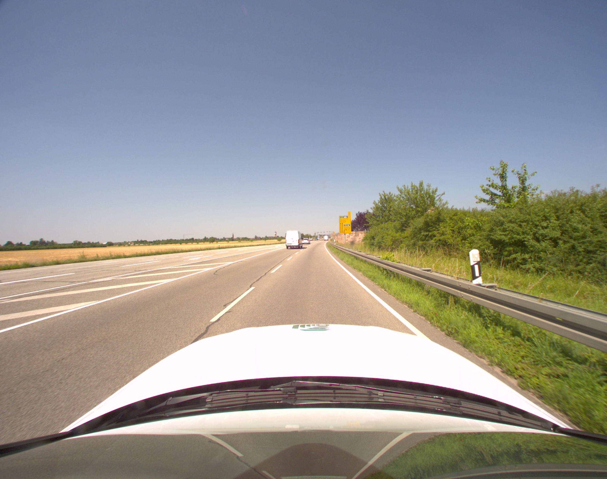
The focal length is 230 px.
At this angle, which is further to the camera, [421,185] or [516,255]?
[421,185]

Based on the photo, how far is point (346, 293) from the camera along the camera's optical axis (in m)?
6.19

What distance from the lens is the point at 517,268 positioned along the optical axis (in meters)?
7.88

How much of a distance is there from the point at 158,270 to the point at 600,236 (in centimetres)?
1537

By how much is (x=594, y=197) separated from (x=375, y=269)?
692 centimetres

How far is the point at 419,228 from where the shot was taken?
46.5 ft

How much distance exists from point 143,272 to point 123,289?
4017mm

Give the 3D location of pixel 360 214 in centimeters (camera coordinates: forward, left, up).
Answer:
(4650, -1092, 476)

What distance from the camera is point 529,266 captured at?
7.16 meters

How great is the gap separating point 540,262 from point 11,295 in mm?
15374

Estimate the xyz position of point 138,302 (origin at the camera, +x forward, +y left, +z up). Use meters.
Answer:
(5.60, 4.18, -1.56)

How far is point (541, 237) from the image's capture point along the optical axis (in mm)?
7334

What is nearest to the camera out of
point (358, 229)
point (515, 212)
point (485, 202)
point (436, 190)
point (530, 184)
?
point (515, 212)

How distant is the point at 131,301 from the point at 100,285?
327 cm

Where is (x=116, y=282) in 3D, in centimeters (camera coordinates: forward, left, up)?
(823, 695, -158)

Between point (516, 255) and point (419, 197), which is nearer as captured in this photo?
point (516, 255)

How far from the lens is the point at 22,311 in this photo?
4.89 m

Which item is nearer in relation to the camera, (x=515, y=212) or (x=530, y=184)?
(x=515, y=212)

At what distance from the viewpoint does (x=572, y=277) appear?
5.87 metres

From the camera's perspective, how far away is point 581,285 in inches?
213

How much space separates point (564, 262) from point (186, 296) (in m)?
10.8

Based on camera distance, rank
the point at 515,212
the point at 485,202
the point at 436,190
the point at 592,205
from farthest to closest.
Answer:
the point at 436,190 > the point at 485,202 > the point at 515,212 > the point at 592,205

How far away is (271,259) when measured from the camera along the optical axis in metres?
16.7
